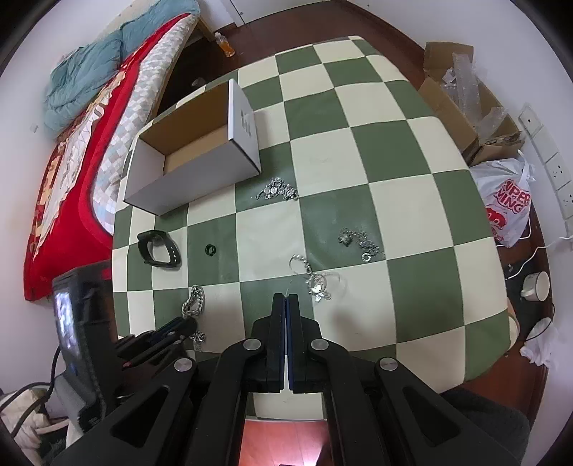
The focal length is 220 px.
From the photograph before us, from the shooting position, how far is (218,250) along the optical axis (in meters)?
0.250

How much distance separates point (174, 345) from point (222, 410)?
153 millimetres

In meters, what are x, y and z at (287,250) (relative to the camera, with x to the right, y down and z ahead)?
(0.002, 0.006, 0.224)

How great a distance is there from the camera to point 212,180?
0.806 feet

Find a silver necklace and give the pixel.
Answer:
[317, 281]

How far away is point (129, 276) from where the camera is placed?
0.980 ft

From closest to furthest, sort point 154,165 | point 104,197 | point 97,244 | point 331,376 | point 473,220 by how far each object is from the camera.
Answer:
point 331,376 → point 473,220 → point 154,165 → point 104,197 → point 97,244

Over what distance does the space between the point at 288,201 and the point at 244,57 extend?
1465mm

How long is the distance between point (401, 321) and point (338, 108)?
25.8cm

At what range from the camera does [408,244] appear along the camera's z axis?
0.187m

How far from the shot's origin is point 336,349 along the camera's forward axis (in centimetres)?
7.4

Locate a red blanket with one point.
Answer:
[80, 216]

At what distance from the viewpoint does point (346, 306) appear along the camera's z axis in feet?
0.639

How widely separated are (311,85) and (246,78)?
0.134 meters

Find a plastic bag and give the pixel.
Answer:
(509, 204)

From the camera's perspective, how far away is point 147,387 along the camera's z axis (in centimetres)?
5.1

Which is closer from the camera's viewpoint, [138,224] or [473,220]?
[473,220]

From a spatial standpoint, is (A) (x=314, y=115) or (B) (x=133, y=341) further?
(A) (x=314, y=115)

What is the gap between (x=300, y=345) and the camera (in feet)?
0.267

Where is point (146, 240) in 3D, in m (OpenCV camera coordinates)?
(-0.200, -0.004, 0.274)
